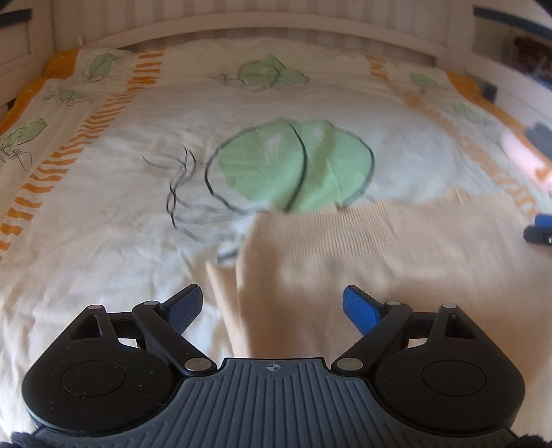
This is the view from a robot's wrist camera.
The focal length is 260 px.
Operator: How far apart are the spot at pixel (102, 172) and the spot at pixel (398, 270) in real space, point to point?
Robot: About 0.394 meters.
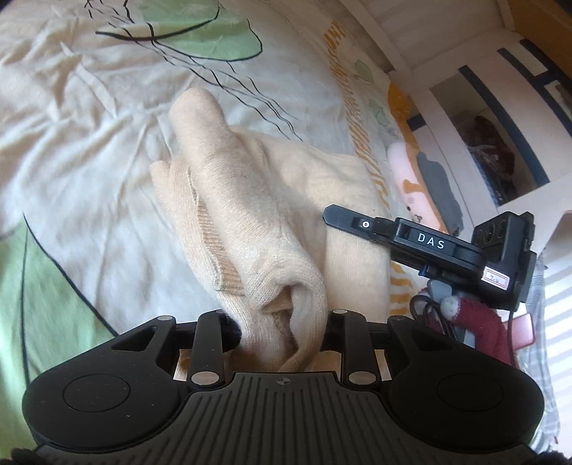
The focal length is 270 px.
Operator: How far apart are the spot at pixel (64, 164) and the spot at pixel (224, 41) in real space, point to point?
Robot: About 0.293 meters.
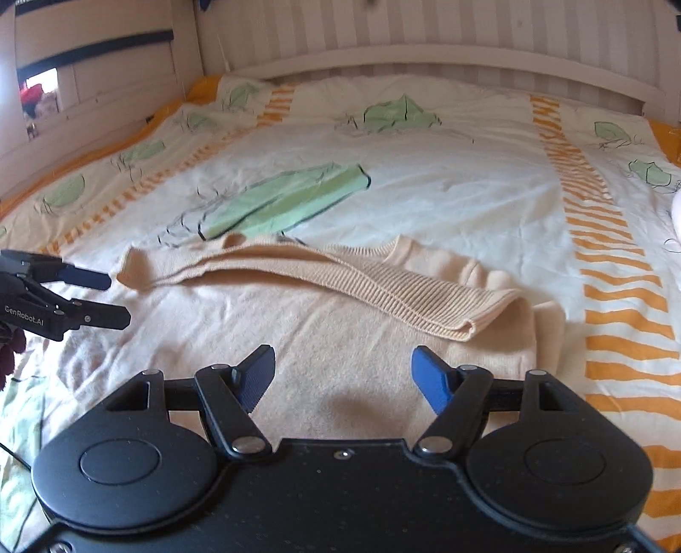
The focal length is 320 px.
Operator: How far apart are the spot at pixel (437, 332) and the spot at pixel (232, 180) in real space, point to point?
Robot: About 0.497 meters.
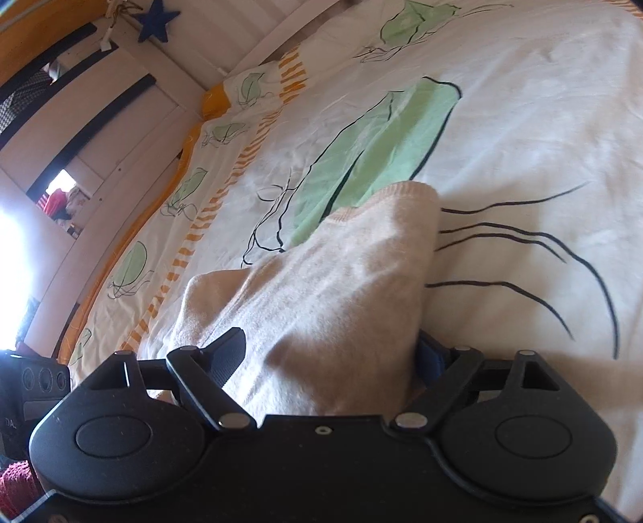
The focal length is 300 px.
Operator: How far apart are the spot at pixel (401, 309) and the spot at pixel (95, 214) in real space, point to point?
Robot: About 1.073 meters.
